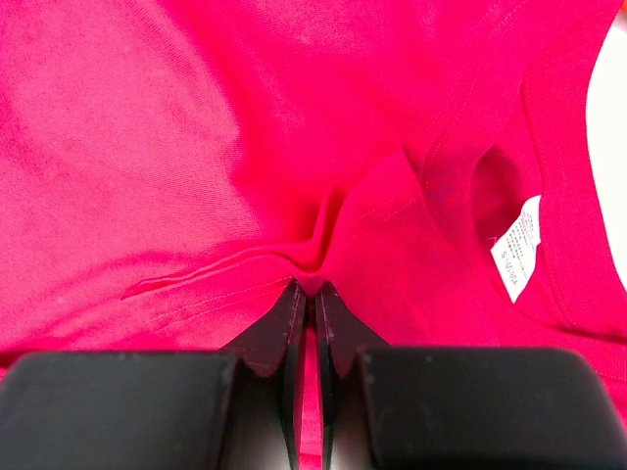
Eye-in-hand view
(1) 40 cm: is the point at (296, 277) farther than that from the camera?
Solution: no
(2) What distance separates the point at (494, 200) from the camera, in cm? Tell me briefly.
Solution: Relative to the camera, the point at (494, 200) sits at a depth of 17.1 cm.
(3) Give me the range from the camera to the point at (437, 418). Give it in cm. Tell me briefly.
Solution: In this image, the depth of the point at (437, 418) is roughly 2.9 cm.
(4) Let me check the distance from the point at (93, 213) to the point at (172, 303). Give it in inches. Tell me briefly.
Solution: A string stretched from the point at (93, 213) to the point at (172, 303) would measure 1.8 in.
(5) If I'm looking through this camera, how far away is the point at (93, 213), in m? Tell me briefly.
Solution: In camera coordinates, the point at (93, 213) has a depth of 0.151 m.
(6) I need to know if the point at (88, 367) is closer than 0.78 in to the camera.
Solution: no
